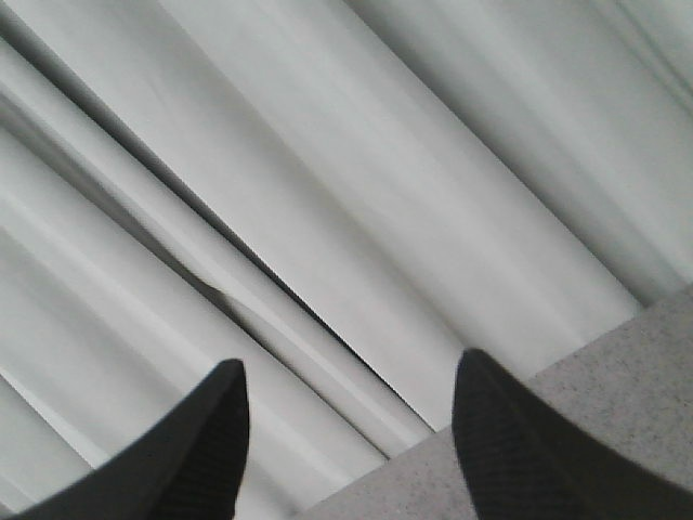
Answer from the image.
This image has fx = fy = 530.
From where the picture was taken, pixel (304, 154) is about 57.1 centimetres away.
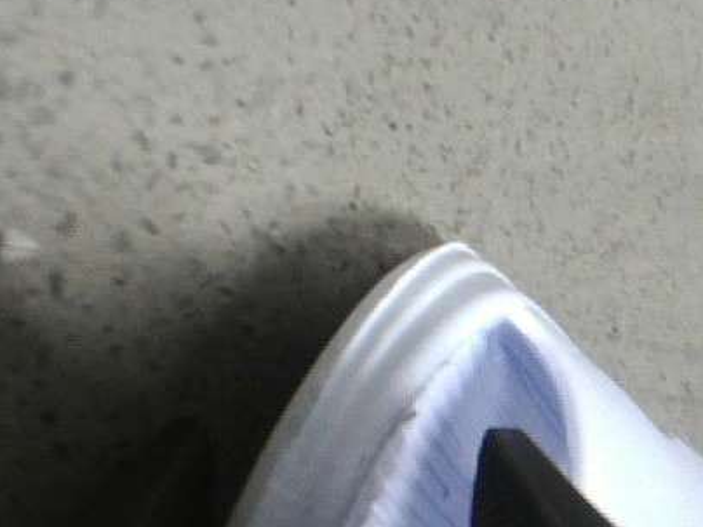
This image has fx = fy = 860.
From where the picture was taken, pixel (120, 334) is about 11.7 centimetres away.
